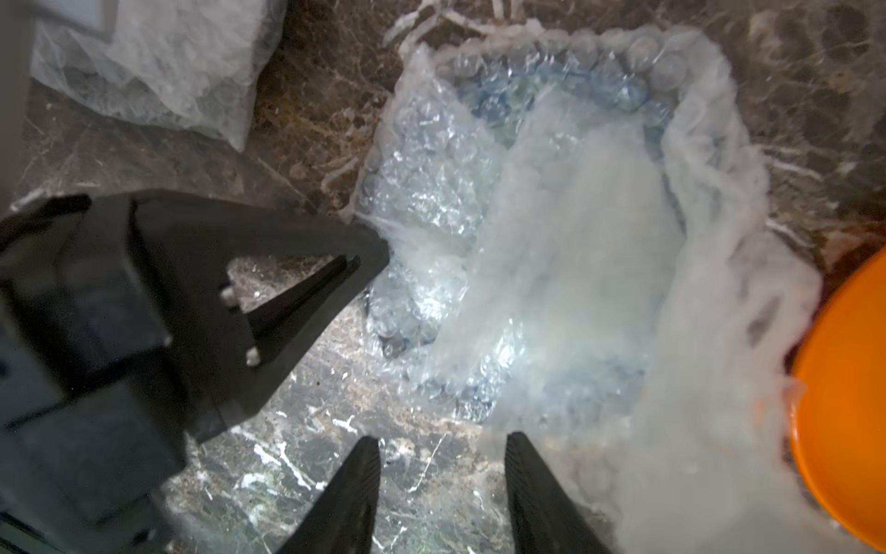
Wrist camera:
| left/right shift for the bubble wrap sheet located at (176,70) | Left: 10.8 centimeters |
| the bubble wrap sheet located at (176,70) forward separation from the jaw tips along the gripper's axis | 8.3 centimeters |
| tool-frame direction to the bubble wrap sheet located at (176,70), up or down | Up |
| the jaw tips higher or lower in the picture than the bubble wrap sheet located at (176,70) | Lower |
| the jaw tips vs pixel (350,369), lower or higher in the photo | Lower |
